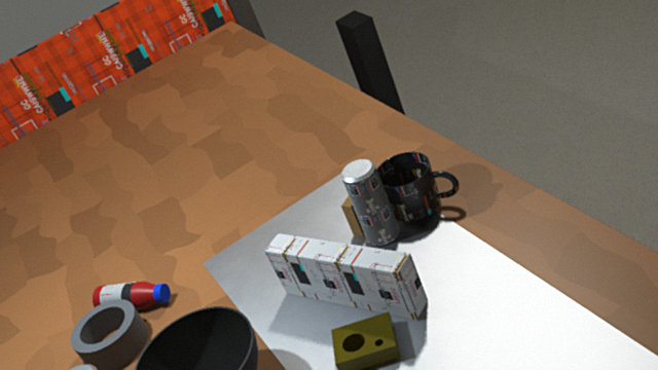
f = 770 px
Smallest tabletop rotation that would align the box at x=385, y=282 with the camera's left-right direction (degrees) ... 32
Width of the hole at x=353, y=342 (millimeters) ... 32
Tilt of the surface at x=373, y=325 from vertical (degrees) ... 90
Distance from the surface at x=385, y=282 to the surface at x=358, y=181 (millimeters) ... 167
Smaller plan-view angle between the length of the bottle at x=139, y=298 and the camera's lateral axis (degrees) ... 13
